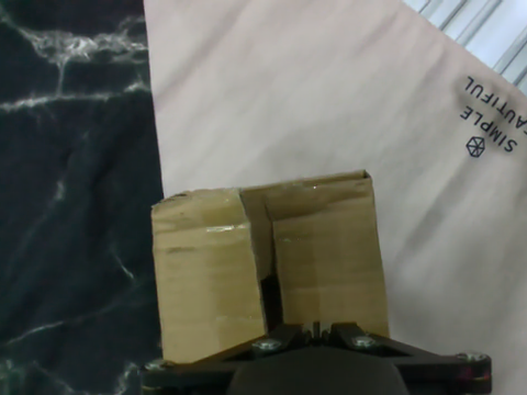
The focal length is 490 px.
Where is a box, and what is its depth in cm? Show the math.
Pixel: (301, 248)
Opposite edges: (156, 280), (379, 254)
Apparent span = sqrt((379 - 156)**2 + (280 - 254)**2) = 225 px
Real span ~ 11.5 cm
Distance from the camera = focal length * real span / apparent span = 490 * 11.5 / 225 = 25.0 cm
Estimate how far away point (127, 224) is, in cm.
38.4
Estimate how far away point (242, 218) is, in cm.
23.0
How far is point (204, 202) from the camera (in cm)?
23.6
